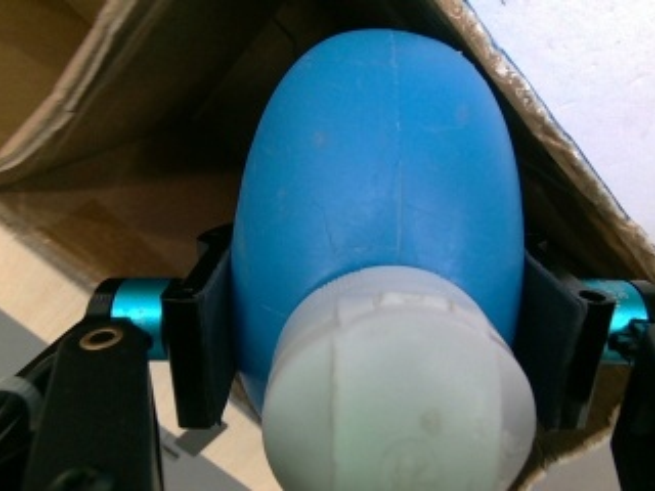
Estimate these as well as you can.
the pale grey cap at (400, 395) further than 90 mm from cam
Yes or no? No.
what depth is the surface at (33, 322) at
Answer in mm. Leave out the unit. 323
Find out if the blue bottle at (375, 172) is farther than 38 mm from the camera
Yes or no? Yes.
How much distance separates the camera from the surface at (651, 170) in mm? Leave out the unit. 252
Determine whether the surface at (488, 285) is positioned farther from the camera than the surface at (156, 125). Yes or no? No.
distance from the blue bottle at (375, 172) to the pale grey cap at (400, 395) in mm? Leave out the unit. 40
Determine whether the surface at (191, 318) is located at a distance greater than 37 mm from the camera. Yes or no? Yes.
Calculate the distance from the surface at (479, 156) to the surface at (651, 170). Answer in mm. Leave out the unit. 230
